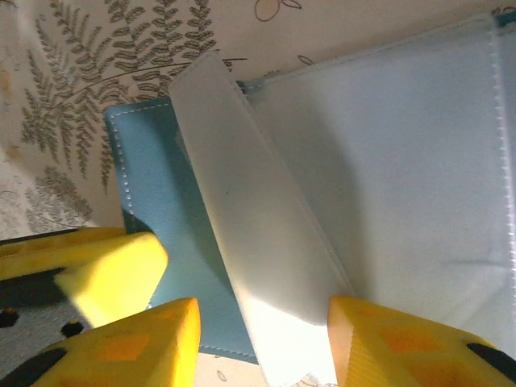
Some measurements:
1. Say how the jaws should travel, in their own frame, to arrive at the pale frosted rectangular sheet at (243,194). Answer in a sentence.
You'd move 0.7 cm left, 2.7 cm up and 2.5 cm forward.
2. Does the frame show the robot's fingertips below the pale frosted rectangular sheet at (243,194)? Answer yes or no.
Yes.
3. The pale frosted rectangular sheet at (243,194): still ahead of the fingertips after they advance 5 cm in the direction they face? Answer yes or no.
No
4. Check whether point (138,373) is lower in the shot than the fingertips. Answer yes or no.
Yes.
